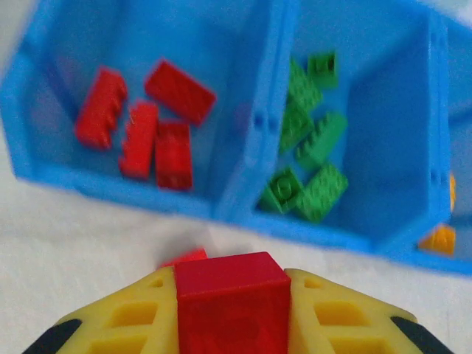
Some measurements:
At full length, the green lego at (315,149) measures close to 7.2 cm.
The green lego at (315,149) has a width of 2.8 cm.
